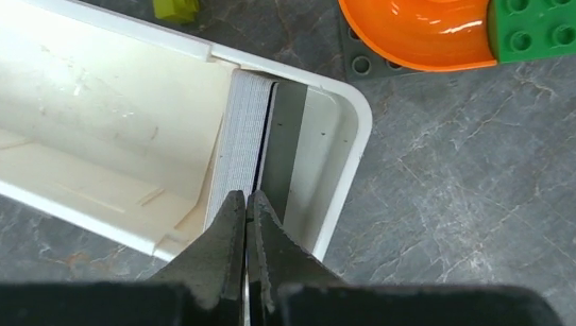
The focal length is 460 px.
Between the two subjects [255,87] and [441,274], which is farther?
[441,274]

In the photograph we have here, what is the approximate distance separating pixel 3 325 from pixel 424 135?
226 mm

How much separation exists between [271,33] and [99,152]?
0.396 feet

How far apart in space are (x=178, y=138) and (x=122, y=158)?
37 mm

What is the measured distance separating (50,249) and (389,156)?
0.703 ft

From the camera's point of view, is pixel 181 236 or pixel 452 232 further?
pixel 452 232

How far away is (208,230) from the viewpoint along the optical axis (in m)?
0.107

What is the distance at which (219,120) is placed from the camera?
0.808 feet

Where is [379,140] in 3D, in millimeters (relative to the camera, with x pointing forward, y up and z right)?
(241, 12, 47)

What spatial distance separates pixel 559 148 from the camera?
23.1cm

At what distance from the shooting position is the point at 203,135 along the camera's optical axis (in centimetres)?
24.9

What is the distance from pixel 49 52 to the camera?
251 mm

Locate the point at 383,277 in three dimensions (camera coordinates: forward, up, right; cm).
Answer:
(25.5, -6.2, 5.1)

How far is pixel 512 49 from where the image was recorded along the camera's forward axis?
0.634ft

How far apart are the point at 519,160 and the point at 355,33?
10.2 cm

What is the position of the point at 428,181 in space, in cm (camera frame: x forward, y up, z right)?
(24.2, -0.9, 7.1)

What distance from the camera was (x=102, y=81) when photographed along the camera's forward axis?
250 millimetres

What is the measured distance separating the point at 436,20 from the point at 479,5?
0.72 inches

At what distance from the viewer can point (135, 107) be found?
0.824ft

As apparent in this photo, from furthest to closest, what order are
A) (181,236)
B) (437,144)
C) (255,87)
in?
(437,144), (181,236), (255,87)

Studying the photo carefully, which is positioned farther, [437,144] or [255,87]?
[437,144]

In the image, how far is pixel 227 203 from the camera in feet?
0.426

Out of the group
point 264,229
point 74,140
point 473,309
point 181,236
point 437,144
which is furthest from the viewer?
point 74,140
